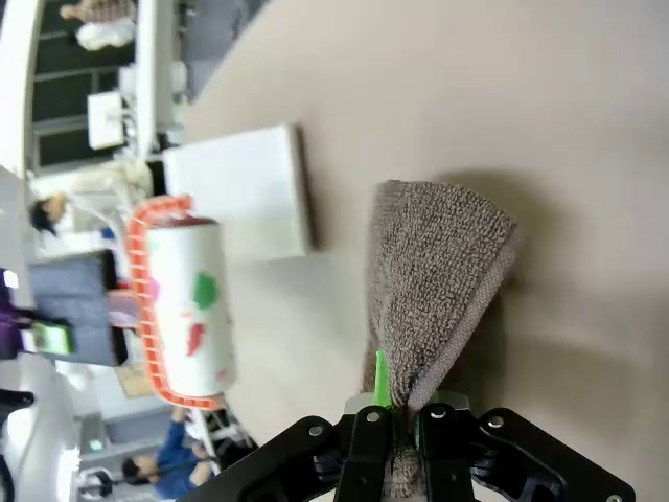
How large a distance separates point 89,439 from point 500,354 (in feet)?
19.682

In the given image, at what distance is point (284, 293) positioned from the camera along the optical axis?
1.174 ft

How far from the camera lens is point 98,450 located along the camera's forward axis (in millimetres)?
4172

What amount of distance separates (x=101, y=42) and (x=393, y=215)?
5237 mm

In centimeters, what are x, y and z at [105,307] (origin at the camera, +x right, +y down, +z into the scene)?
(-14.3, 3.0, 21.2)

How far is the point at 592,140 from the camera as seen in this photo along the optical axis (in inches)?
4.28

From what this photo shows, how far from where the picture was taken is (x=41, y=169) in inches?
154.68

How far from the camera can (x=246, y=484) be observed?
76mm

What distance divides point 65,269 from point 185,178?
0.394ft

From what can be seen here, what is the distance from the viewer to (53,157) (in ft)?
13.081

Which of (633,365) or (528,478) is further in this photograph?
(633,365)

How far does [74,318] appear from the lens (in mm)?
217

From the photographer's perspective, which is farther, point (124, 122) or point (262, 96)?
point (124, 122)

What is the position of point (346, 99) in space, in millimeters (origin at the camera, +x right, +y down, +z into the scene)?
(11, -103, 229)

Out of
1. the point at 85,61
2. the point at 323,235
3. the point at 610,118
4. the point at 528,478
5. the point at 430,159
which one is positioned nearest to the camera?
the point at 528,478

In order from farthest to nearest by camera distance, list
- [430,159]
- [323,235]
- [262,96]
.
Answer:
[262,96], [323,235], [430,159]

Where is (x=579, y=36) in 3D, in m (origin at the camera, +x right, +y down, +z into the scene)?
(0.091, -0.082, 0.100)

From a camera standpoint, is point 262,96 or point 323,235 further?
point 262,96

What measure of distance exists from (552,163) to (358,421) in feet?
0.377

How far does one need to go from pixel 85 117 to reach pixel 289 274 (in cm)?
527.6

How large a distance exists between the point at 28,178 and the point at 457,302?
5.651 m

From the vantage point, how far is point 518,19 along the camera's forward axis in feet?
0.392

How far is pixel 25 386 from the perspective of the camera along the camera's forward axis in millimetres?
3028
